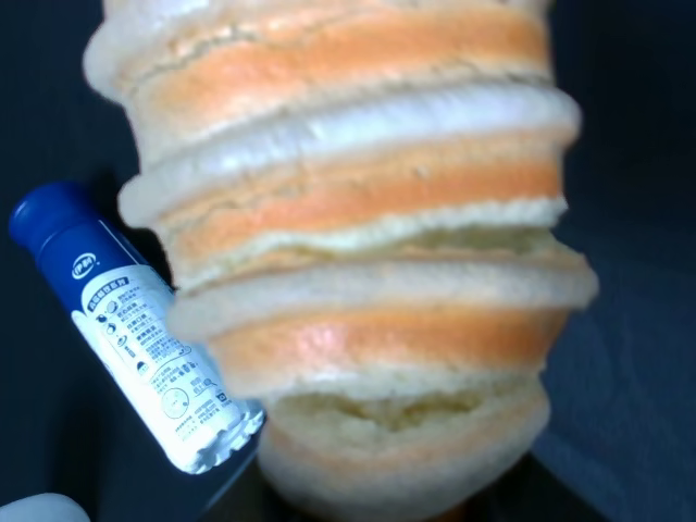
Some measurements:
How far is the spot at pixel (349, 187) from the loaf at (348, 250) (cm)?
0.7

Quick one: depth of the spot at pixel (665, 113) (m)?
0.231

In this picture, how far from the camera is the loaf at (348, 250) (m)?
0.074

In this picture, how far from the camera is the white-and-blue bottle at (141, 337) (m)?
0.250

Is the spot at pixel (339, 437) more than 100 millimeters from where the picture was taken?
no

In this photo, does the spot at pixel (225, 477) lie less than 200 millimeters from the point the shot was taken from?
no

